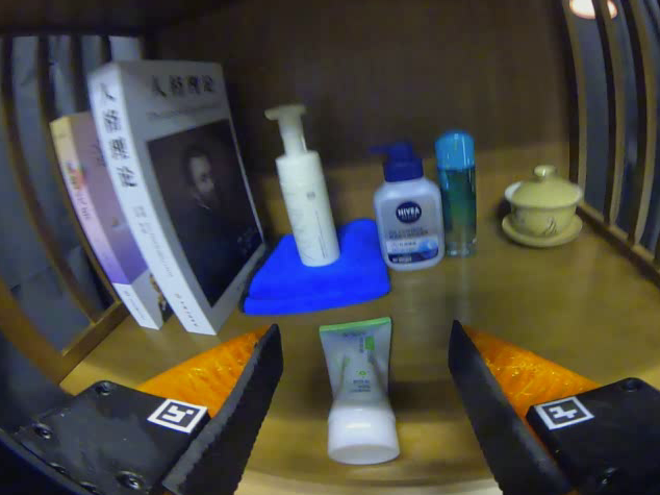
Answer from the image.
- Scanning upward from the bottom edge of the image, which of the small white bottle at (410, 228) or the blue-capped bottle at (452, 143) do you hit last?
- The blue-capped bottle.
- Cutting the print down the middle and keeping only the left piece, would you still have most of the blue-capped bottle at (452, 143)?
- No.
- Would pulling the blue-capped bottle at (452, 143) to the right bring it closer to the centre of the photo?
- No.
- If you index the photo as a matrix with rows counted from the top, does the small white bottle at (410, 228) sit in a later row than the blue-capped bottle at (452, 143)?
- Yes.
